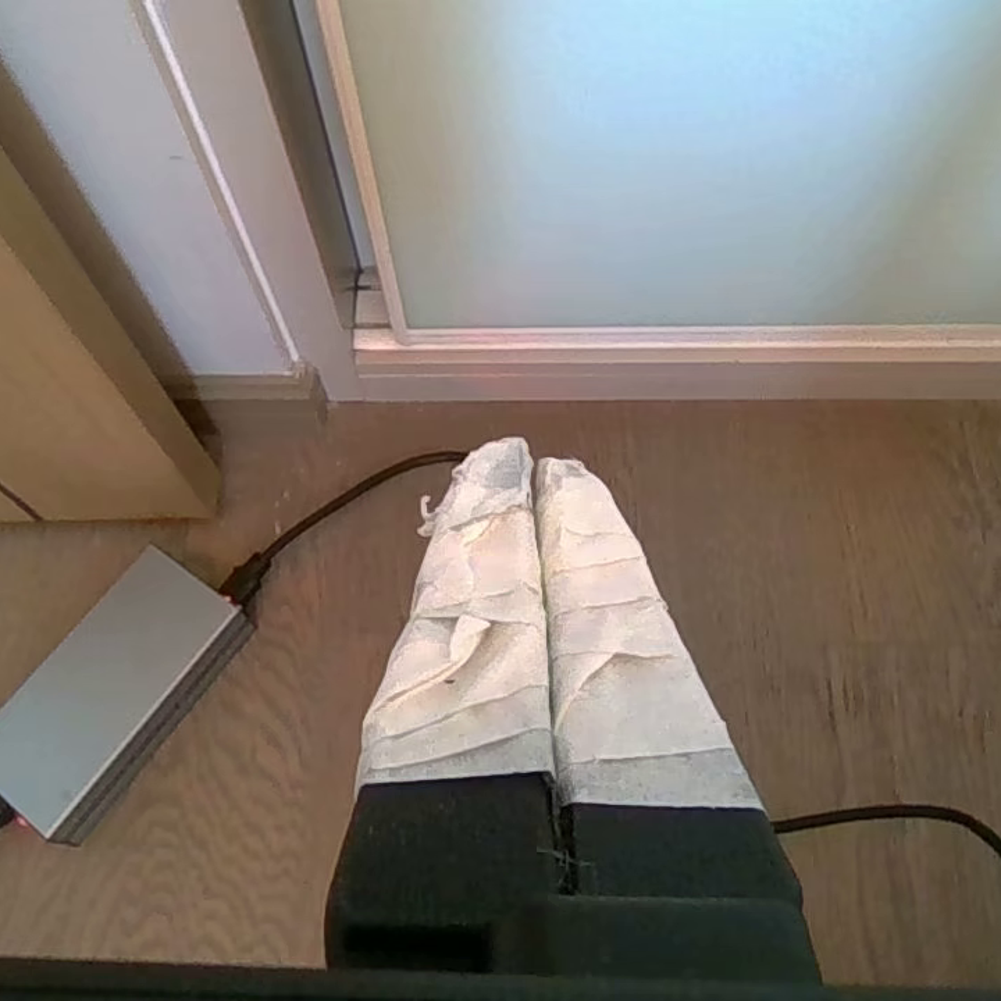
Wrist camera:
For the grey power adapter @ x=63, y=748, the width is 10.6cm.
